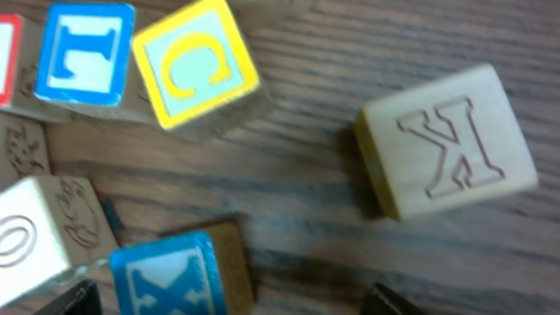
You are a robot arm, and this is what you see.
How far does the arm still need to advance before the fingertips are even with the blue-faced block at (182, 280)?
0.2 in

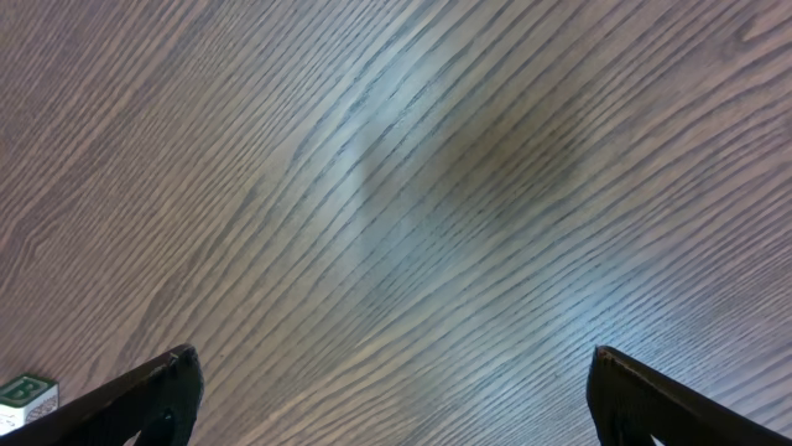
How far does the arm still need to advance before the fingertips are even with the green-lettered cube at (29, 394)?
5.7 in

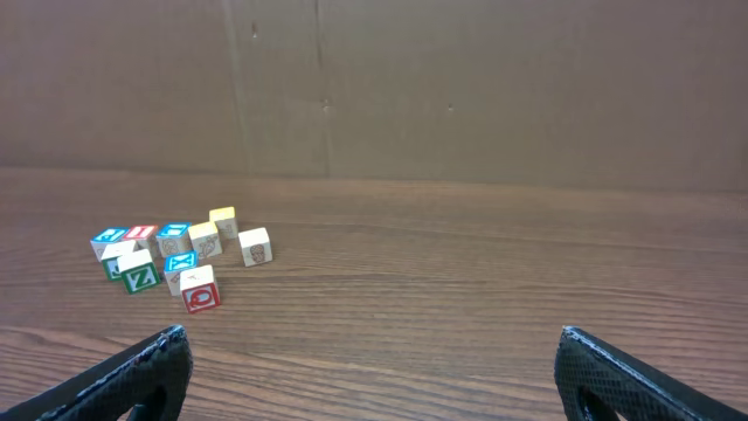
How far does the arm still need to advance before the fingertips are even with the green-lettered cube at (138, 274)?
9.9 in

